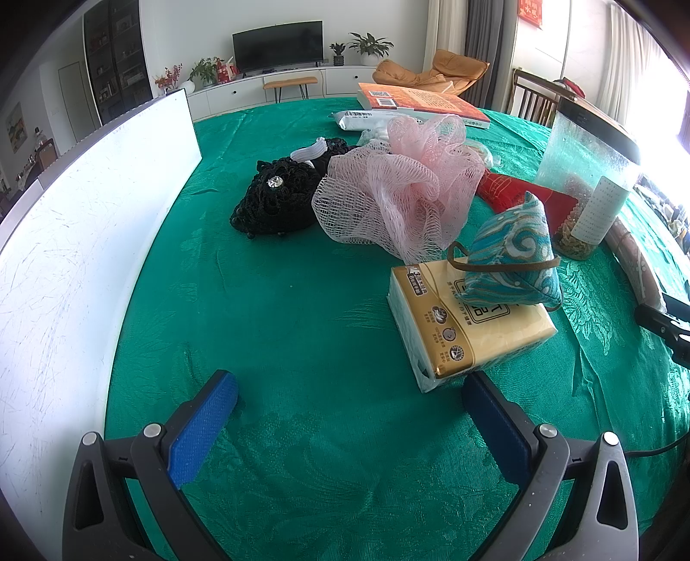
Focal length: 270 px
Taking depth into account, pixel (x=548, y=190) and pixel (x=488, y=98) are 270.1 cm apart.
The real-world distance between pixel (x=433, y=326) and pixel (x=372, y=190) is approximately 6.5 cm.
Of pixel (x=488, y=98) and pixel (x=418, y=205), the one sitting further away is pixel (x=488, y=98).
